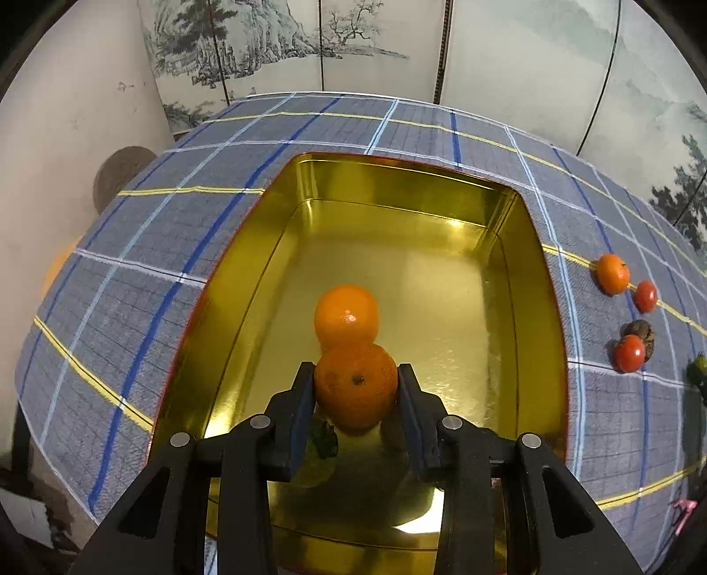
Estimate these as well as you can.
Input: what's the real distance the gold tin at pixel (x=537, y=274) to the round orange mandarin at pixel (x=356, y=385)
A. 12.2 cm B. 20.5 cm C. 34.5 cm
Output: A.
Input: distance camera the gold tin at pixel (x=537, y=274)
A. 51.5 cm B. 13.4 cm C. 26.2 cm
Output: B.
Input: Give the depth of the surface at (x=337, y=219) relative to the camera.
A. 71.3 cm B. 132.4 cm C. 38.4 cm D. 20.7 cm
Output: D.
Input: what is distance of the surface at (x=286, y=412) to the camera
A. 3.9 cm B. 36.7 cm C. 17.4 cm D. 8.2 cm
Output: D.
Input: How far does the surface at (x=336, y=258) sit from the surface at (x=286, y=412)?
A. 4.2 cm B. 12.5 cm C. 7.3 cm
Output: B.
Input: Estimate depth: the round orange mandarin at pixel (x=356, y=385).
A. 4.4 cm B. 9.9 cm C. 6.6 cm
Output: B.
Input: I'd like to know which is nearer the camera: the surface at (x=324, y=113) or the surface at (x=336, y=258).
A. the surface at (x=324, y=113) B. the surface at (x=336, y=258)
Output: B.
